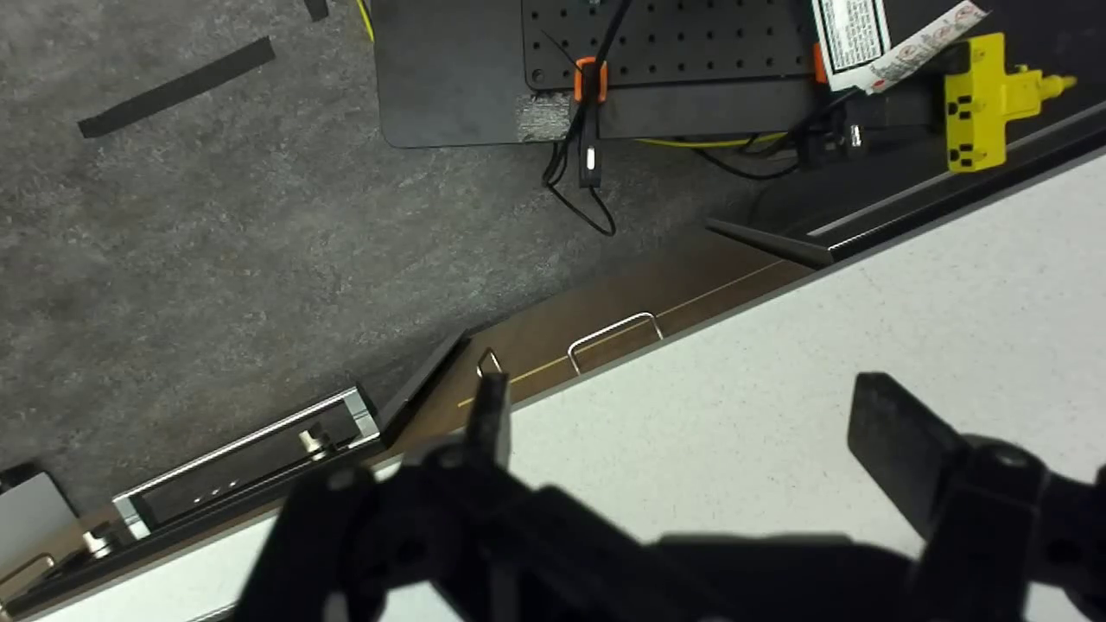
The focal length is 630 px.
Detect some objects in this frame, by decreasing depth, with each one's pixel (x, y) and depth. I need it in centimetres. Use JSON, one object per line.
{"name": "black tape strip", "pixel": [151, 102], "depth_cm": 156.1}
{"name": "brown drawer cabinet", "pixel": [702, 276], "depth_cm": 86.3}
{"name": "black perforated metal board", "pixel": [657, 41], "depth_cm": 56.7}
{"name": "yellow plastic tool", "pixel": [980, 102], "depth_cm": 52.2}

